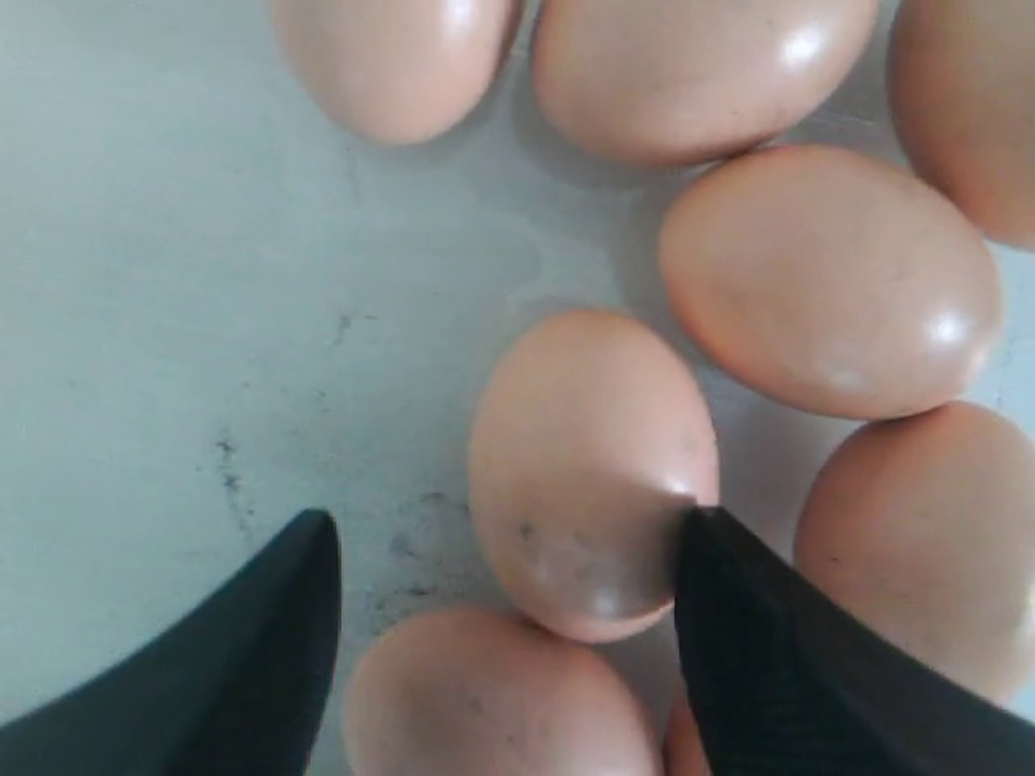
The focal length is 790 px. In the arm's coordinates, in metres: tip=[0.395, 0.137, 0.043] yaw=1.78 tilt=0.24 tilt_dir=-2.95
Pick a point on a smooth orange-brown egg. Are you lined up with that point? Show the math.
Smooth orange-brown egg: pixel (644, 81)
Going straight down, the gripper lands at: (511, 565)
Gap right in the image ≈ 0.019 m
Gap up in the image ≈ 0.074 m
Image right, in the arm's axes = (cos(yaw), sin(yaw)) = (cos(1.78), sin(1.78)) = (-0.208, 0.978)
Image up, in the arm's axes = (-sin(yaw), cos(yaw)) = (-0.978, -0.208)
Move = gap right × image right + gap up × image up = 0.019 × (-0.208, 0.978) + 0.074 × (-0.978, -0.208) = (-0.076, 0.003) m
Goal = tip + move = (0.395, 0.137) + (-0.076, 0.003) = (0.319, 0.140) m
Length of the move = √((-0.076)² + 0.003²) = 0.076 m
Lined up (within 0.02 m)? 0.076 ≥ 0.02, so no
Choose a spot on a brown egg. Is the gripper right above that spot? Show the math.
Brown egg: pixel (832, 282)
Going straight down, the gripper lands at: (511, 565)
Gap right in the image ≈ 0.048 m
Gap up in the image ≈ 0.044 m
Image right, in the arm's axes = (cos(yaw), sin(yaw)) = (cos(1.78), sin(1.78)) = (-0.208, 0.978)
Image up, in the arm's axes = (-sin(yaw), cos(yaw)) = (-0.978, -0.208)
Move = gap right × image right + gap up × image up = 0.048 × (-0.208, 0.978) + 0.044 × (-0.978, -0.208) = (-0.053, 0.038) m
Goal = tip + move = (0.395, 0.137) + (-0.053, 0.038) = (0.342, 0.175) m
Length of the move = √((-0.053)² + 0.038²) = 0.065 m
Lined up (within 0.02 m)? 0.065 ≥ 0.02, so no
